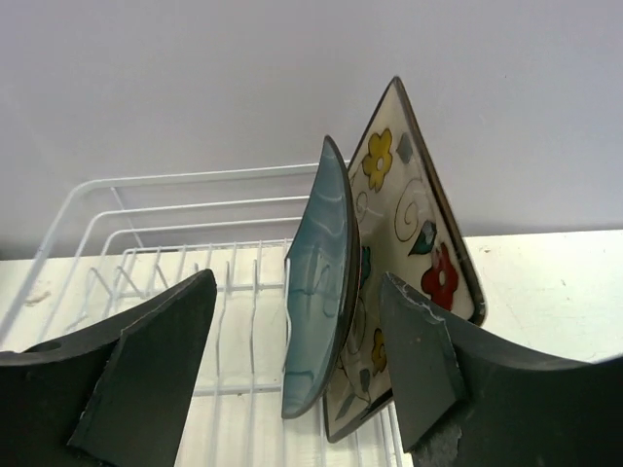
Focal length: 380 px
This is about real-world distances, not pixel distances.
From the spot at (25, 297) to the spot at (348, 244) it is 393 mm.
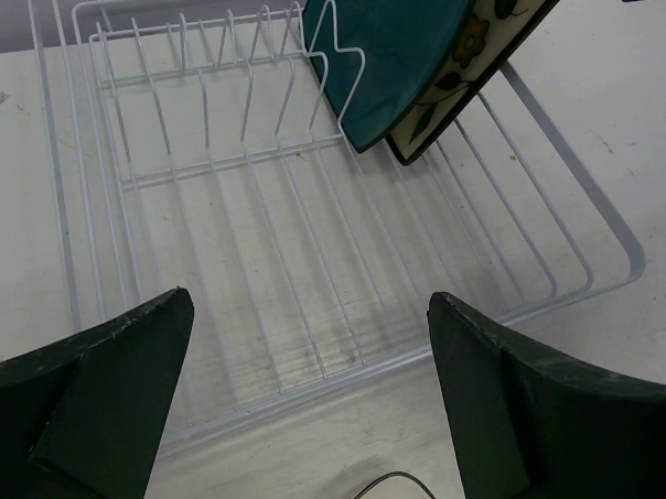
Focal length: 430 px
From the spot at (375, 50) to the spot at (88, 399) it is 318 mm.
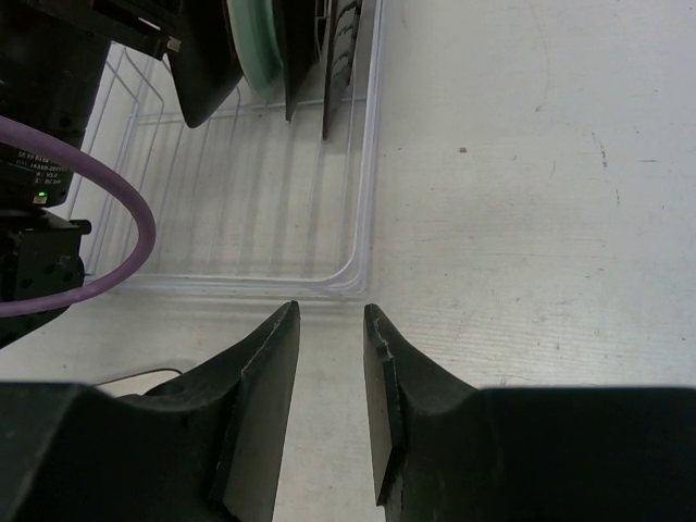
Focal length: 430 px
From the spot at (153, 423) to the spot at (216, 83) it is 338 mm.
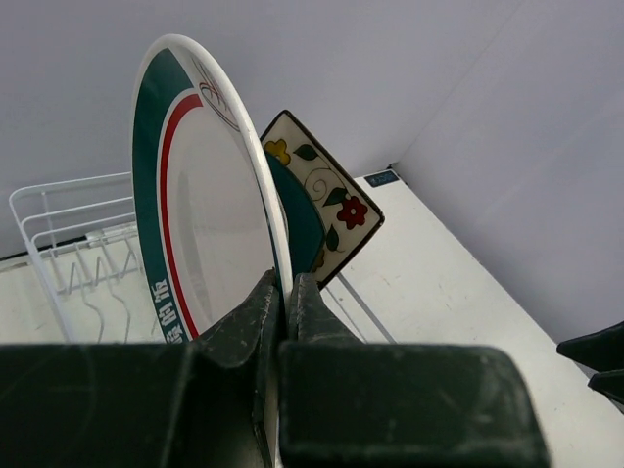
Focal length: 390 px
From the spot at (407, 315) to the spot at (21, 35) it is 609 mm.
